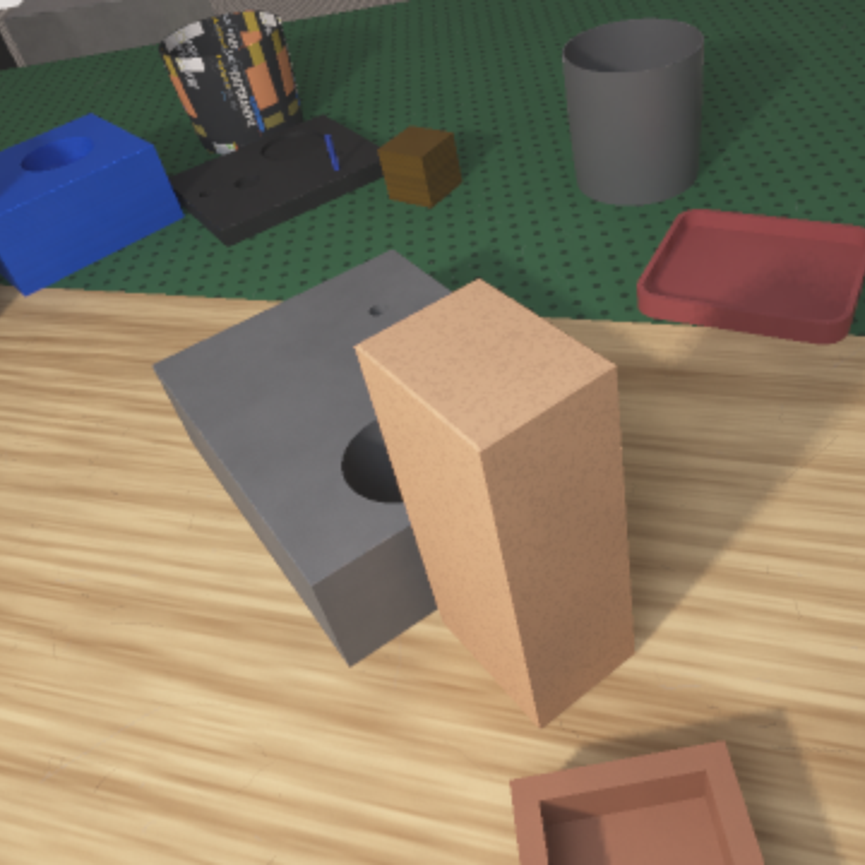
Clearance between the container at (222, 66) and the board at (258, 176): 0.4 inches
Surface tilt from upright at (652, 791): 1°
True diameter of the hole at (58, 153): 1.9 inches
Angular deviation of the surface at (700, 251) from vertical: 90°
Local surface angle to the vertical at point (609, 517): 0°
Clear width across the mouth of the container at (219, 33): 3.6 inches
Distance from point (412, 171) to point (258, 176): 5.0 inches
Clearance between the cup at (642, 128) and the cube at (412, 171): 3.0 inches
